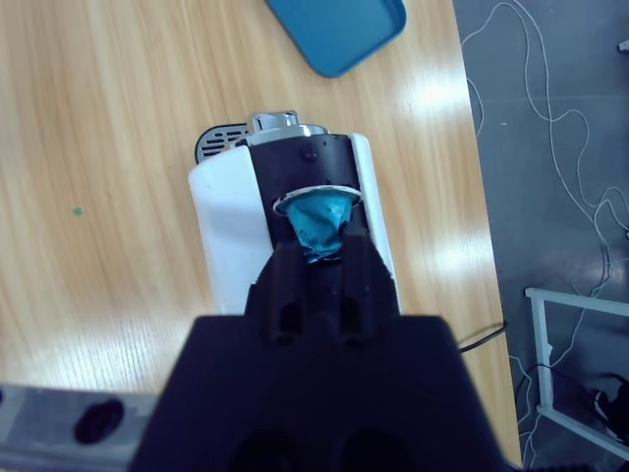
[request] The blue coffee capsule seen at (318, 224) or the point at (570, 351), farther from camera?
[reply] the point at (570, 351)
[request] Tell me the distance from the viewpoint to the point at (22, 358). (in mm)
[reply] 261mm
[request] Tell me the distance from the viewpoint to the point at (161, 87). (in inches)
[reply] 11.7in
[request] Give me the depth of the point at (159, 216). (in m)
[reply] 0.300m
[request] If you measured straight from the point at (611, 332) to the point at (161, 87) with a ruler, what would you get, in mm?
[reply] 2798mm
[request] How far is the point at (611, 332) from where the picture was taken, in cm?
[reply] 193.7cm
